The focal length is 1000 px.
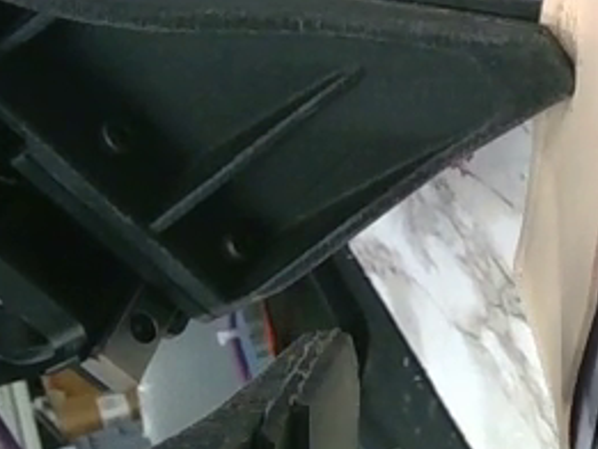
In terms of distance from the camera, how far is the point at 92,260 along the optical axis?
197 millimetres

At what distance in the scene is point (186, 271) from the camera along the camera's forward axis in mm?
187

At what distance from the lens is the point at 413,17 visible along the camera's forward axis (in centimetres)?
16.1

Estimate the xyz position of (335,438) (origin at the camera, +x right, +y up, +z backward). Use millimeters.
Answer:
(5, -27, -127)

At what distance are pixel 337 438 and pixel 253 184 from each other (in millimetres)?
69

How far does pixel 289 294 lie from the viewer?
0.37 meters

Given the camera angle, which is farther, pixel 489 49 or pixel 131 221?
pixel 131 221

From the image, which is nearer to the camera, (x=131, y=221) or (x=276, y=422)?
(x=276, y=422)

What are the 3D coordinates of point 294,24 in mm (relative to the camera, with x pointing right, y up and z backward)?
(0, 32, -161)

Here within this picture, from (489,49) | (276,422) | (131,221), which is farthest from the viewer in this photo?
(131,221)

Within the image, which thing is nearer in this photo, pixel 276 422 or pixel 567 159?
pixel 276 422

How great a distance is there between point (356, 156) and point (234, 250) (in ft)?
0.10

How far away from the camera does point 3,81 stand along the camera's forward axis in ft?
0.56

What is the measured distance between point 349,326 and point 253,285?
13.7 centimetres

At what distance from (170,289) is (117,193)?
0.90 inches

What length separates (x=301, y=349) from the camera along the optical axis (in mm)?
137

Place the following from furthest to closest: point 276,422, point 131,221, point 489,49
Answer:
1. point 131,221
2. point 489,49
3. point 276,422

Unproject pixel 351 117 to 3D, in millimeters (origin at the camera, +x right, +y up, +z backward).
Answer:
(9, 18, -171)

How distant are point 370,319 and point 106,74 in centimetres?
16.6

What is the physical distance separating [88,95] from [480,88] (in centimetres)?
6.6

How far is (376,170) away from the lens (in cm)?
17.7

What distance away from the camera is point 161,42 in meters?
0.17

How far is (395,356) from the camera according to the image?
0.31m
